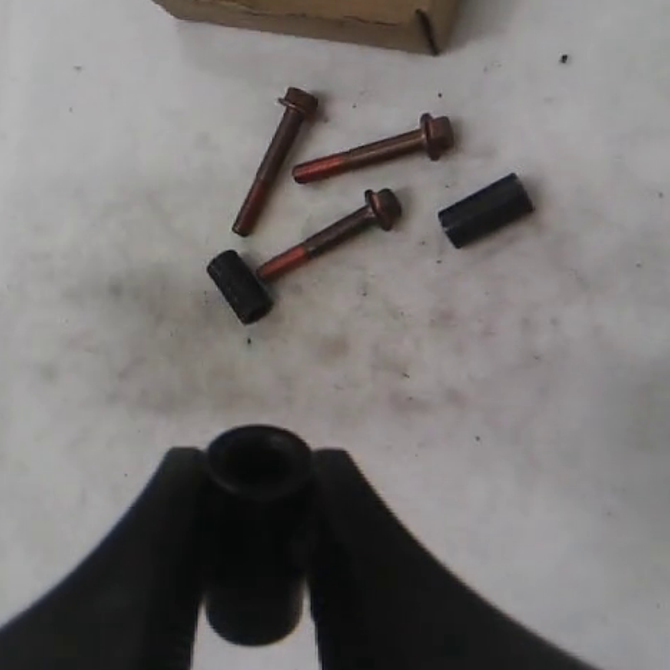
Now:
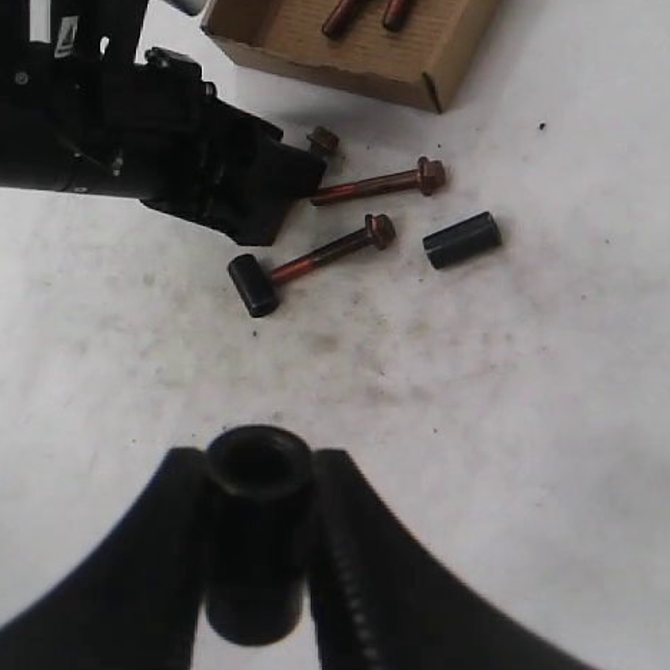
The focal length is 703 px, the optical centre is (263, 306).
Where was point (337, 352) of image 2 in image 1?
[349, 356]
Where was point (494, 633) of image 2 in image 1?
on the gripper
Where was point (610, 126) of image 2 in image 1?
[649, 53]
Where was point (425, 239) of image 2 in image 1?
[442, 214]
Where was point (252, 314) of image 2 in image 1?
[243, 319]
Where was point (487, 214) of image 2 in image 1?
[513, 176]
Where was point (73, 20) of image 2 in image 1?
moved
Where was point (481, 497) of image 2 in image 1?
[542, 510]
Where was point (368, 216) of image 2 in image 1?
[368, 192]
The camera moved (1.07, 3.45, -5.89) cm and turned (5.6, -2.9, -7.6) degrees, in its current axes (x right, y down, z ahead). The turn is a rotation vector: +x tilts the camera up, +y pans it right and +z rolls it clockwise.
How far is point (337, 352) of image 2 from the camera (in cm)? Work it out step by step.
In image 1: (349, 356)
Lens distortion: small
With the camera's turn undone = (349, 356) rotated by (-5.6, 2.9, 7.6) degrees = (374, 440)
Parallax in y = 440 - 352 = 88 px
Pixels from centre = 440 - 306 = 134 px
Depth = (focal length * move down - pixels from centre * move ahead) / parallax = (703 * 3.45 - 134 * (-5.89)) / 88 = (2425.35 - (-789.26)) / 88 = 3214.61 / 88 = 36.5 cm
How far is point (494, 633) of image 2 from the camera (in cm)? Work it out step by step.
In image 1: it moves with the camera, so can't triangulate
Depth by eye ≈ 6.9 cm
